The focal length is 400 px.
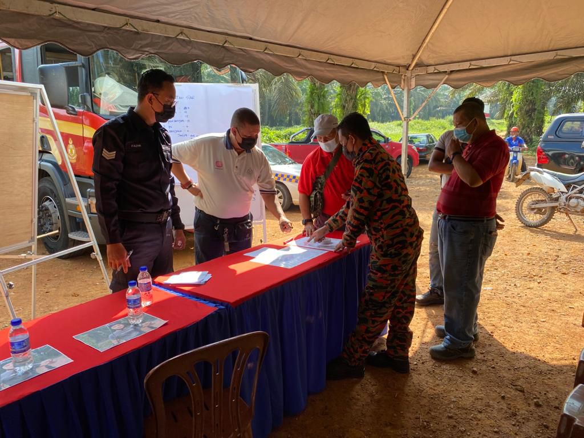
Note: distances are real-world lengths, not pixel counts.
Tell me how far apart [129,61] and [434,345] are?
4000 millimetres

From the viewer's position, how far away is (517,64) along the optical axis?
156 inches

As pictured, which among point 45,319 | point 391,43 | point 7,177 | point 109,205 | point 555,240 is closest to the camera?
point 45,319

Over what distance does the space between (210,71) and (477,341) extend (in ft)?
34.3

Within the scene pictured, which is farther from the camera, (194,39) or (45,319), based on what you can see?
(194,39)

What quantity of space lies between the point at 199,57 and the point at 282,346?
6.96ft

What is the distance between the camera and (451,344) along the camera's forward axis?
2943 mm

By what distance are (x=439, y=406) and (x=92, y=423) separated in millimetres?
1971

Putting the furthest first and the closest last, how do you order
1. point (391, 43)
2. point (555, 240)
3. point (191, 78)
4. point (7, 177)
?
1. point (555, 240)
2. point (191, 78)
3. point (391, 43)
4. point (7, 177)

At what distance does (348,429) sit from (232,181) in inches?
69.2

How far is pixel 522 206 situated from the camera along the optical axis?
708 cm

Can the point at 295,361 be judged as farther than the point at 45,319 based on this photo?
Yes

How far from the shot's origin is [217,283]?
6.92 ft

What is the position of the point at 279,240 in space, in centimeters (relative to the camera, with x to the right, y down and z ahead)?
(-9, 16, 302)

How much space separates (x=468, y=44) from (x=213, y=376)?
3837 mm

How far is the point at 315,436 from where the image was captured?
7.18 ft

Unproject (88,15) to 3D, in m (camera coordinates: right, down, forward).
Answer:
(-1.19, -1.20, 2.36)

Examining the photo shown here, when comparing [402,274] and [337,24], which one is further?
[337,24]

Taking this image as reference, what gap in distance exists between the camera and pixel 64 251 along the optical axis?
2.53m

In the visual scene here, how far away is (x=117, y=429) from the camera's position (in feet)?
4.69

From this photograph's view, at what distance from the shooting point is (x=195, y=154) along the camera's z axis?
2924mm

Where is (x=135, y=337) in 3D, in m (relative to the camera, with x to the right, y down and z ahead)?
(-0.60, 0.46, 1.55)

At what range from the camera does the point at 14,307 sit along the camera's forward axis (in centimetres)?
404
